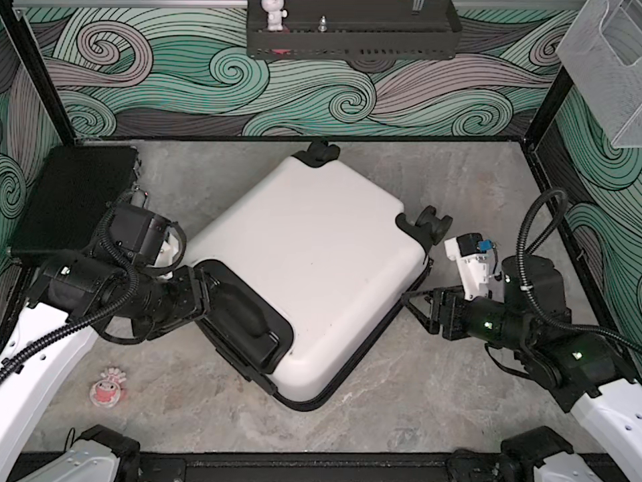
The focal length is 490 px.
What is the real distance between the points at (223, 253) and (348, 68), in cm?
56.9
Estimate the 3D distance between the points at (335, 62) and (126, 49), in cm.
47.8
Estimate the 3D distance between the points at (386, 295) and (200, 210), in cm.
50.1
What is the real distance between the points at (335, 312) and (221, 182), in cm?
53.1
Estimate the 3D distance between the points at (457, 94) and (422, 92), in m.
0.084
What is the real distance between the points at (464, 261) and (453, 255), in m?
0.017
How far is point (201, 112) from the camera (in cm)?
122.5
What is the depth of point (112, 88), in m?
1.167
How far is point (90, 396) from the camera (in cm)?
81.1
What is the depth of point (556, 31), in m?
1.046
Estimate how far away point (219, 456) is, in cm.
78.1
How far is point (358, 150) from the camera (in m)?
1.218
